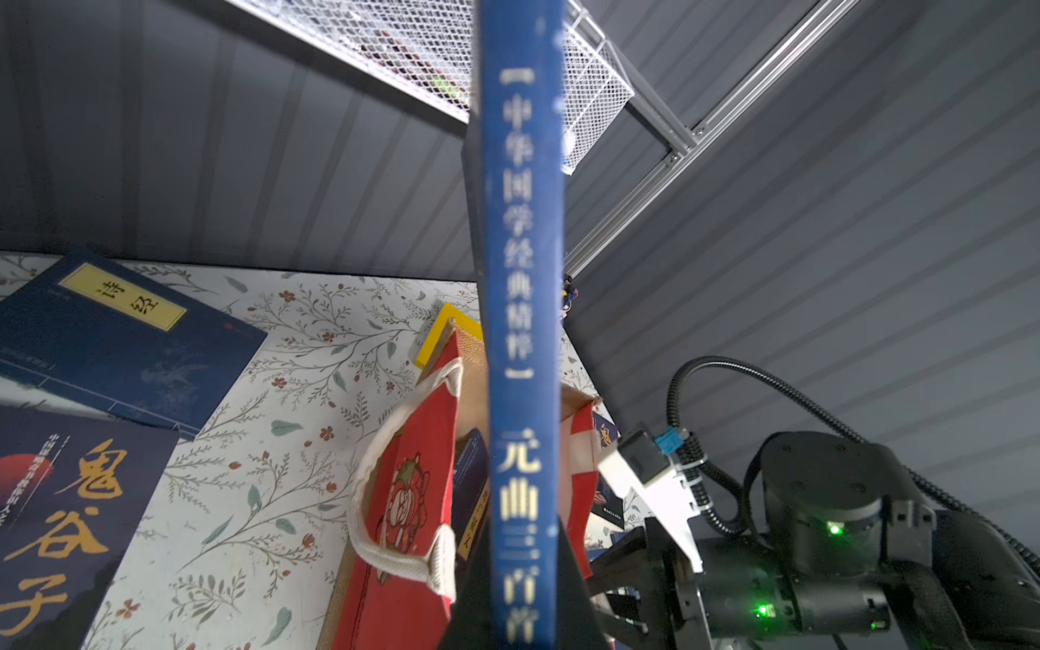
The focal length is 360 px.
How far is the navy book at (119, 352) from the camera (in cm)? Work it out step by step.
Real size ≈ 13.6 cm
Edge pixels: (98, 409), (148, 278)
Apparent size = √((148 − 98)² + (409 − 278)²) = 140 px
Distance = focal length × real size / apparent size = 360 × 13.6 / 140 = 35.0 cm
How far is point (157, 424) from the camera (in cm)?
34.8
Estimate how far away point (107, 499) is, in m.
0.299
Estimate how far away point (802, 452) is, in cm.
21.6
